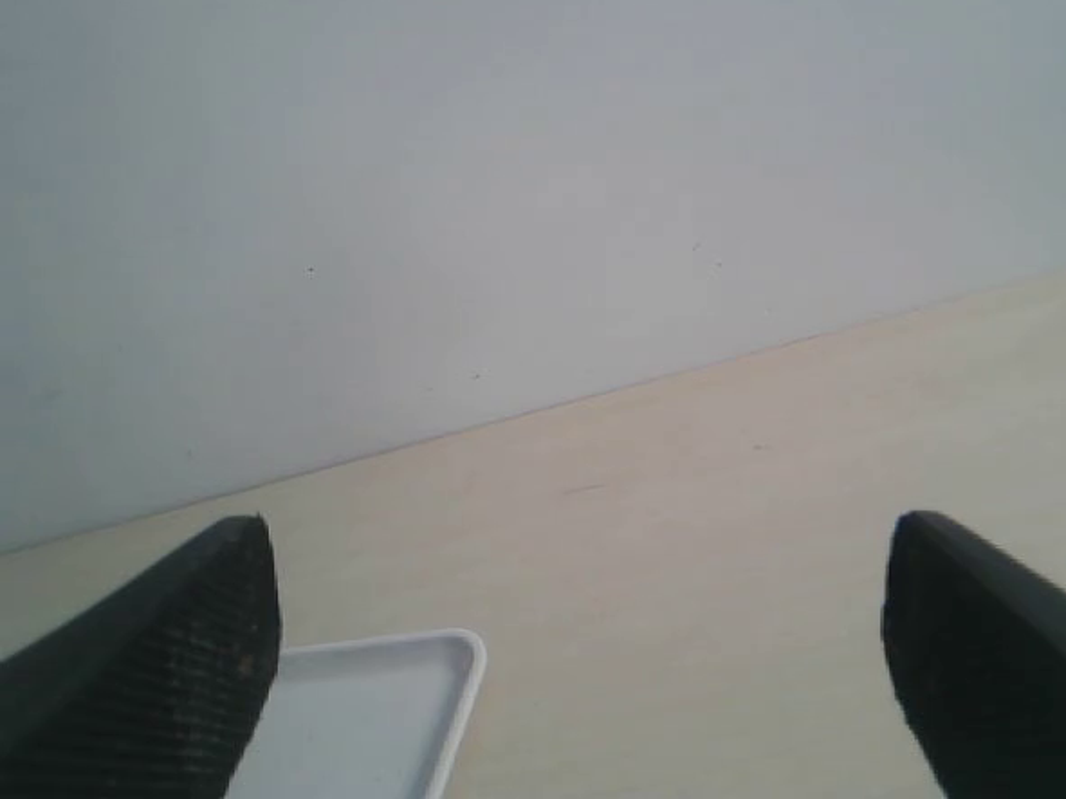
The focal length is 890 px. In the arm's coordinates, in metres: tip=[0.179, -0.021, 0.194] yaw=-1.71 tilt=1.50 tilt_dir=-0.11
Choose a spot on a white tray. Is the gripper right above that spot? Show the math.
White tray: pixel (363, 718)
Where the gripper would land: below the picture
Error right in the picture ≈ -0.179 m
Error up in the picture ≈ 0.231 m
Picture right, in the arm's axes = (cos(yaw), sin(yaw)) = (cos(-1.71), sin(-1.71)) = (-0.139, -0.990)
Picture up, in the arm's axes = (-sin(yaw), cos(yaw)) = (0.990, -0.139)
Move = error right × picture right + error up × picture up = -0.179 × (-0.139, -0.990) + 0.231 × (0.990, -0.139) = (0.254, 0.145) m
New position = tip + move = (0.179, -0.021) + (0.254, 0.145) = (0.433, 0.124) m
Length of the move = √(0.254² + 0.145²) = 0.292 m
Lined up (within 0.02 m)? 0.292 ≥ 0.02, so no
